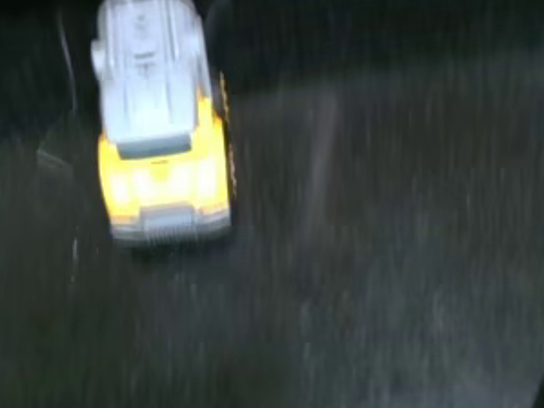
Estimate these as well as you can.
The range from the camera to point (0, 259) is 0.283 meters.
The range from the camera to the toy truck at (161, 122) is 0.238 meters.
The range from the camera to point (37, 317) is 0.270 meters.
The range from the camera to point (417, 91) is 0.327 meters.
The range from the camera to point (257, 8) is 0.354 meters.
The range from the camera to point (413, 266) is 0.282 meters.
